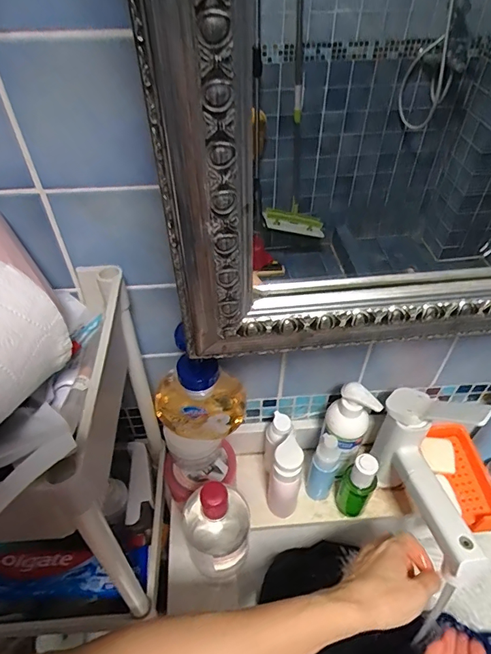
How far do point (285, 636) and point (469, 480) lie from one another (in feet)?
1.142

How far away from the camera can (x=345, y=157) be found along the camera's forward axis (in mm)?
2024

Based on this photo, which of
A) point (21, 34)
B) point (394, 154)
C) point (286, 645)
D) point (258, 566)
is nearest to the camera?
point (21, 34)

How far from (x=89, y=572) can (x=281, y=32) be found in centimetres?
193.6

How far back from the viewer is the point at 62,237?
13.91 inches

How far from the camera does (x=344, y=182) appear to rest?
7.014ft

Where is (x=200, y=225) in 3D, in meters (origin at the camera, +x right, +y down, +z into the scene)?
(-0.020, -0.044, 0.188)

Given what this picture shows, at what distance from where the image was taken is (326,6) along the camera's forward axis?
5.431 ft

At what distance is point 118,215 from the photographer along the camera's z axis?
0.347m

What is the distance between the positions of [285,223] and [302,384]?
1.681 m

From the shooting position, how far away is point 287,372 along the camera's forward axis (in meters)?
0.530

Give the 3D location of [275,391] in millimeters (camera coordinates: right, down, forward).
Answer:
(39, 83, 551)

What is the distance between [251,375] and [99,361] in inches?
10.52

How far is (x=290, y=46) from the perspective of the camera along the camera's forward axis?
171.9cm

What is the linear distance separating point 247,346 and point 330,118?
1.958 m

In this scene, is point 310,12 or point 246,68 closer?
point 246,68

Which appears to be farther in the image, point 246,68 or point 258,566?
point 258,566

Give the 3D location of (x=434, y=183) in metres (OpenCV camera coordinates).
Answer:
(0.959, -0.731, 2.180)

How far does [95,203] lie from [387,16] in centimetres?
190.5

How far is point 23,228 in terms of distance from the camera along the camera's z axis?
34.3 cm

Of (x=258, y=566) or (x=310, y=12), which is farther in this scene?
(x=310, y=12)

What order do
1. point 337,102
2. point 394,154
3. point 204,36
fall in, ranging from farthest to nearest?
point 394,154 → point 337,102 → point 204,36

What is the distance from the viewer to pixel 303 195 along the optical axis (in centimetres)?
209.5
